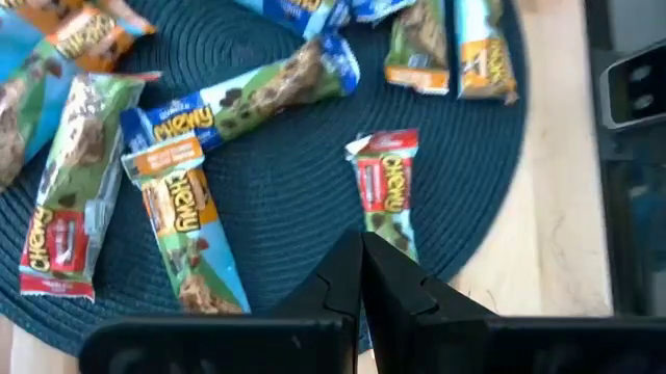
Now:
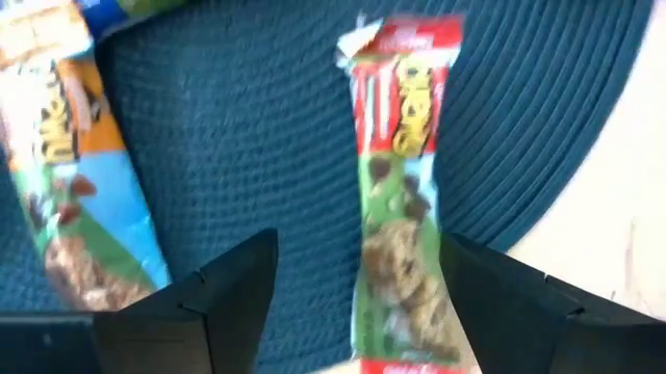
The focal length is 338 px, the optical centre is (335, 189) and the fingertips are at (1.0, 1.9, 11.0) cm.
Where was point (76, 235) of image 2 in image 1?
[199, 274]
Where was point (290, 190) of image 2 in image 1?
[322, 237]
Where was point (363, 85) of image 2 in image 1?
[364, 171]
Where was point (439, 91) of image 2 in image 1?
[408, 172]
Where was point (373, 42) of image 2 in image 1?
[366, 146]
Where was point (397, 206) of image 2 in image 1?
[391, 241]
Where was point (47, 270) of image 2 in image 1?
[181, 296]
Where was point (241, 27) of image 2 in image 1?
[285, 140]
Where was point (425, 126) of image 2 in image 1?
[402, 193]
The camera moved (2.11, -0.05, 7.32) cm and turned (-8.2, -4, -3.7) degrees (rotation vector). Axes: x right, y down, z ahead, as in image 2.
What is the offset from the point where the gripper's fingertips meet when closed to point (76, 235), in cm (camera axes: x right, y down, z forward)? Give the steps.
In image 1: (199, 274)
Lens distortion: small
With the camera's turn undone = (199, 274) rotated by (8.2, 4, 3.7) degrees = (225, 215)
Shift in x = 225 - 76 = 149 px
Pixels from centre = 225 - 335 = -110 px
Depth = (focal length * move right - pixels from centre * move ahead) / shift = (338 * 2.11 - (-110) * 7.32) / 149 = (713.18 - (-805.2)) / 149 = 1518.38 / 149 = 10.2 cm
Right of the camera = (x - centre x) * depth / focal length = (76 - 335) * 10.2 / 338 = -7.8 cm
Down from the camera = (y - centre y) * depth / focal length = (235 - 189) * 10.2 / 338 = 1.4 cm
From the fingertips = (right, down, depth) - fingertips = (-7.8, 1.4, 10.2) - (1.0, 1.9, 11.0) = (-8.8, -0.5, -0.8) cm
Between the fingers? no
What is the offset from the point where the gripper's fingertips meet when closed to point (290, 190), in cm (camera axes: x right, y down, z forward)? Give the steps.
In image 1: (322, 237)
Lens distortion: small
With the camera's turn undone = (322, 237) rotated by (8.2, 4, 3.7) degrees = (344, 188)
Shift in x = 344 - 290 = 54 px
Pixels from centre = 344 - 335 = 9 px
Depth = (focal length * move right - pixels from centre * move ahead) / shift = (338 * 2.11 - 9 * 7.32) / 54 = (713.18 - 65.88) / 54 = 647.3 / 54 = 12.0 cm
Right of the camera = (x - centre x) * depth / focal length = (290 - 335) * 12.0 / 338 = -1.6 cm
Down from the camera = (y - centre y) * depth / focal length = (190 - 189) * 12.0 / 338 = 0.0 cm
From the fingertips = (right, down, depth) - fingertips = (-1.6, 0.0, 12.0) - (1.0, 1.9, 11.0) = (-2.6, -1.9, 1.0) cm
Between the fingers? no
